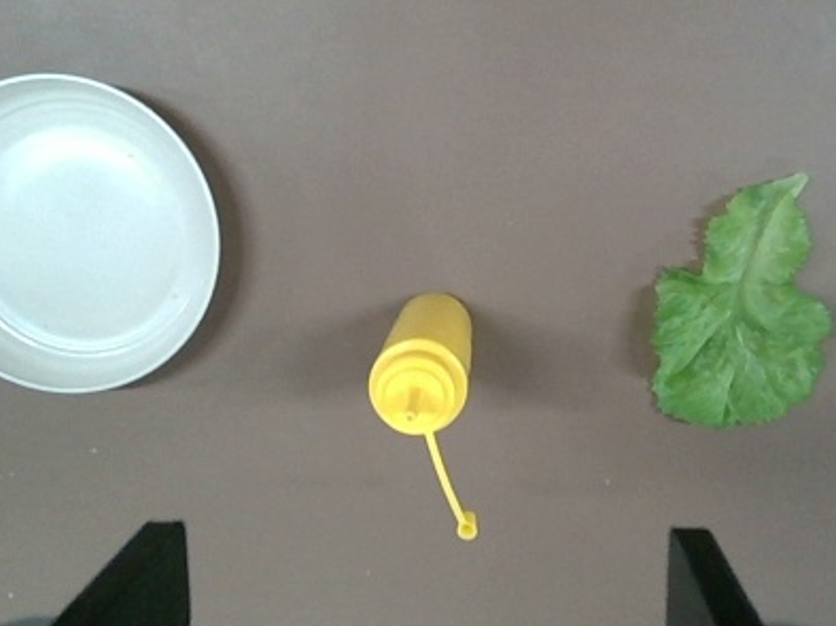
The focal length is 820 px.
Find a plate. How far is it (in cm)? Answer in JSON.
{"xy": [56, 211], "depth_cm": 52.3}
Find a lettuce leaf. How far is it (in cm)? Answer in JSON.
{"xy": [741, 334], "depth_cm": 52.2}
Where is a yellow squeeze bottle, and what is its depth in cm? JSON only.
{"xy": [421, 372], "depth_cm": 38.4}
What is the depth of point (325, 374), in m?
0.540
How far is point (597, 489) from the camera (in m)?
0.549
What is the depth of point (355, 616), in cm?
56.3
